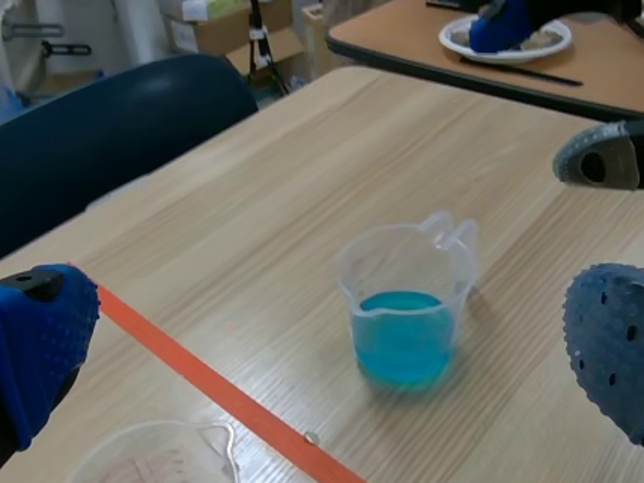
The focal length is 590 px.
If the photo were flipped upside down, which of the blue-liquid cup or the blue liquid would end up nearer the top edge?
The blue liquid
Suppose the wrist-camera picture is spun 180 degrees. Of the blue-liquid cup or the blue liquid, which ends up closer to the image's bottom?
The blue-liquid cup
